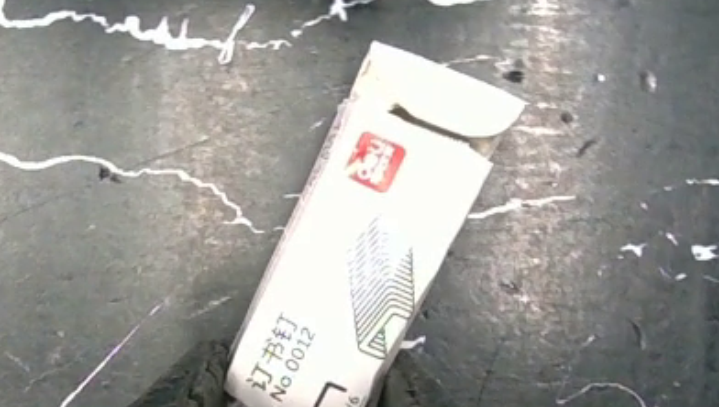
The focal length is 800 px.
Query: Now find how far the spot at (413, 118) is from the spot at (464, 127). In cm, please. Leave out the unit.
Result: 0.9
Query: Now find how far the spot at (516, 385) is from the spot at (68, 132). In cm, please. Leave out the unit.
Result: 9.8
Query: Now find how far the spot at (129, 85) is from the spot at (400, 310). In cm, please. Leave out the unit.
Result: 6.8
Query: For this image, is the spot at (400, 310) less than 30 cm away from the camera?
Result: yes
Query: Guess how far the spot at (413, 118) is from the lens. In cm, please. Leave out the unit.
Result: 13.2
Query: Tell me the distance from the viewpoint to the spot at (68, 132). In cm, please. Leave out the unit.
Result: 15.0
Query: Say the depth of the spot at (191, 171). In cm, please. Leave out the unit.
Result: 15.1
